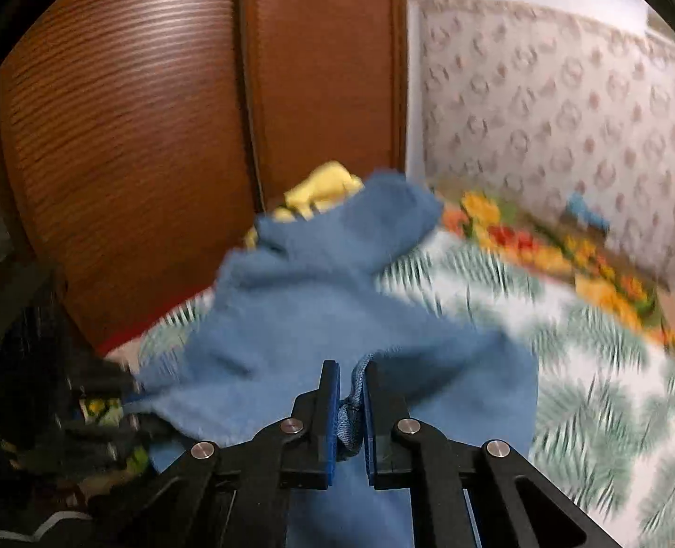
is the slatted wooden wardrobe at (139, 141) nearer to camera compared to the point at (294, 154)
yes
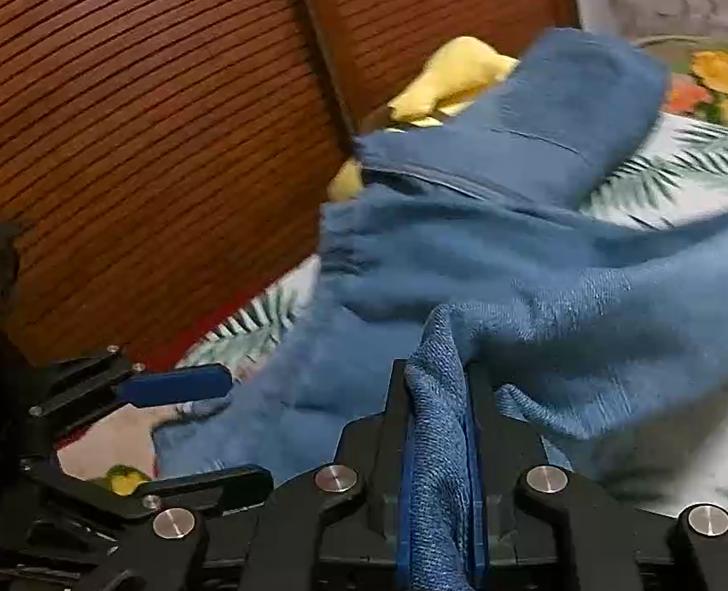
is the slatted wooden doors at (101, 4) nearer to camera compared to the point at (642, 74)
no
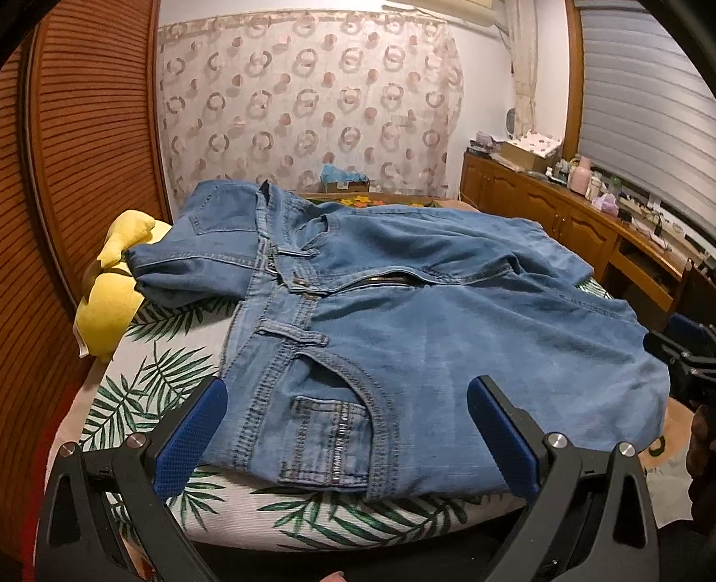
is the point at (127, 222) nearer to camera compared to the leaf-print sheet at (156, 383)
no
